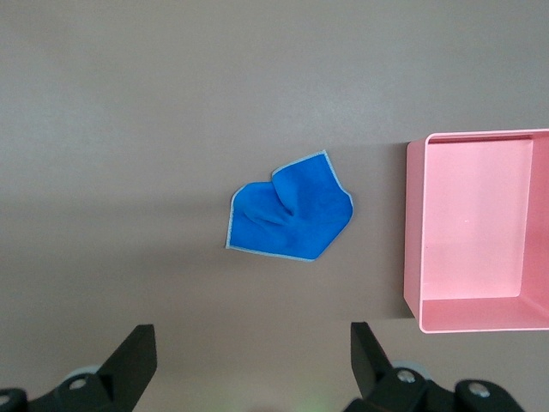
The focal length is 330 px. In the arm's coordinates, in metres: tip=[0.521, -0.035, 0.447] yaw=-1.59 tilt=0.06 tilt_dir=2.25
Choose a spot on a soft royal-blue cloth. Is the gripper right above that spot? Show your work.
Soft royal-blue cloth: at (288, 216)
Going straight down, the gripper lands at: (279, 202)
Offset right in the image ≈ 0.015 m
Offset up in the image ≈ -0.023 m
Image right, in the arm's axes = (cos(yaw), sin(yaw)) = (cos(-1.59), sin(-1.59)) = (-0.019, -1.000)
Image up, in the arm's axes = (-sin(yaw), cos(yaw)) = (1.000, -0.019)
Move = offset right · image right + offset up · image up = 0.015 · (-0.019, -1.000) + (-0.023) · (1.000, -0.019) = (-0.023, -0.015) m
Target = tip + move = (0.521, -0.035) + (-0.023, -0.015) = (0.498, -0.050) m
Length of the move = √((-0.023)² + (-0.015)²) = 0.027 m
Lined up (within 0.02 m)? 0.027 ≥ 0.02, so no
